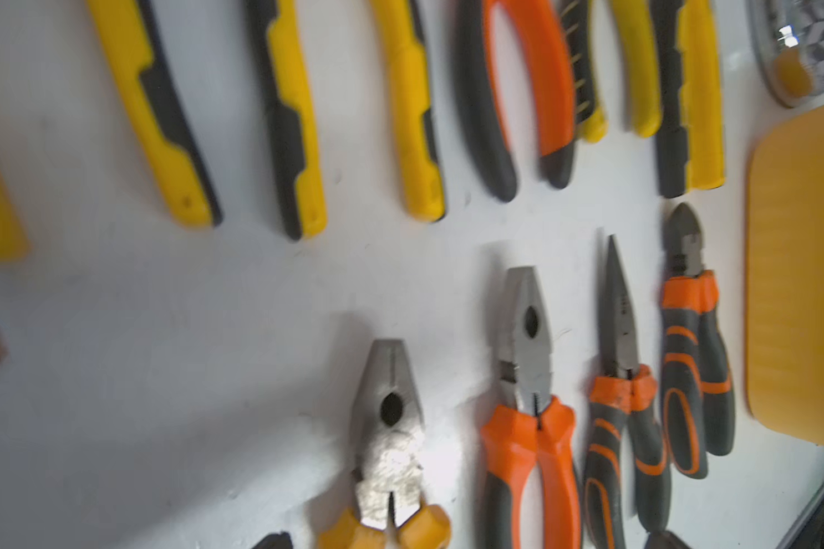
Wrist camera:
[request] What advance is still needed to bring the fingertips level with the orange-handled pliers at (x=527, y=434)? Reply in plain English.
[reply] Ignoring sideways offset, the orange-handled pliers at (x=527, y=434) is ahead of the fingertips along the gripper's pointing direction by 6.0 centimetres.
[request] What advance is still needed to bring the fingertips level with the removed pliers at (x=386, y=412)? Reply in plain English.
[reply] Ignoring sideways offset, the removed pliers at (x=386, y=412) is ahead of the fingertips along the gripper's pointing direction by 4.4 centimetres.
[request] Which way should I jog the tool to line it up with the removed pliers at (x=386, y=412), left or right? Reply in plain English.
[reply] The side of the gripper that the removed pliers at (x=386, y=412) is on is the left.
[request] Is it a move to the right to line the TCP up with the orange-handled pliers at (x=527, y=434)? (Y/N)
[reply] Y
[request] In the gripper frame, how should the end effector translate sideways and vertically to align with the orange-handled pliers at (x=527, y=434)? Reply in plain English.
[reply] In the gripper's frame, pointing the fingers straight at the orange-handled pliers at (x=527, y=434) calls for a shift of 3.3 centimetres to the right and 2.0 centimetres down.
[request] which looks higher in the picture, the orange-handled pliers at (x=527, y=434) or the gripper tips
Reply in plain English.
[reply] The orange-handled pliers at (x=527, y=434) is higher in the picture.
